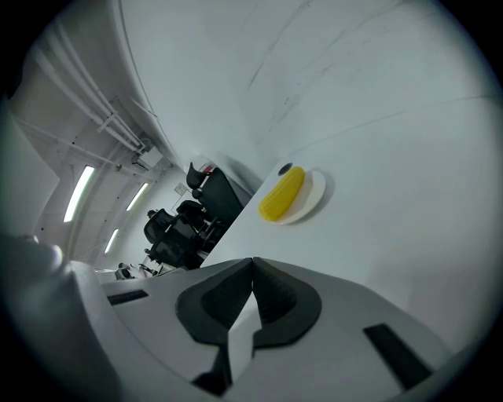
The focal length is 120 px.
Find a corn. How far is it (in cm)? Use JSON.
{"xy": [280, 199], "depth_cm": 25.2}
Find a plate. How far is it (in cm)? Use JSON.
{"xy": [311, 191], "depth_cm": 23.4}
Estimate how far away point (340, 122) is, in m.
0.27
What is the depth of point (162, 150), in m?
3.24
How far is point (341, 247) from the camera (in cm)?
12.1
